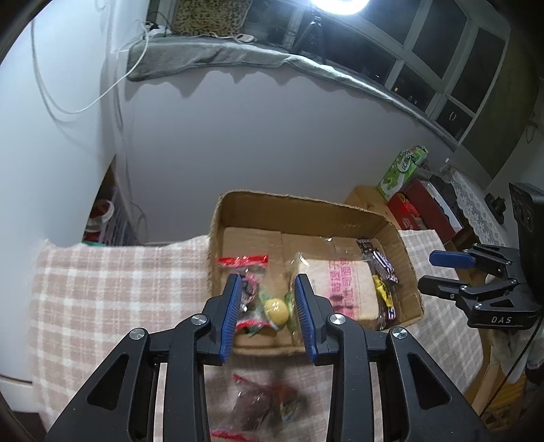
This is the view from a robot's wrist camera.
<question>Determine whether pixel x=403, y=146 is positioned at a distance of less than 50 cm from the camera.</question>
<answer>no</answer>
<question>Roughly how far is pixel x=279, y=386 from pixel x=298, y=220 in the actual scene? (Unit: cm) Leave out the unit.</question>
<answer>20.6</answer>
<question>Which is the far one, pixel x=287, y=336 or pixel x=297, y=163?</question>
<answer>pixel x=297, y=163</answer>
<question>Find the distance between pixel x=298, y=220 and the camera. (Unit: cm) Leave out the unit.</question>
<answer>27.8</answer>
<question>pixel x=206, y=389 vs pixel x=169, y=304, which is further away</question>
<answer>pixel x=169, y=304</answer>
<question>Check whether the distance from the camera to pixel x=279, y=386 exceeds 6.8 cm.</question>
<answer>yes</answer>
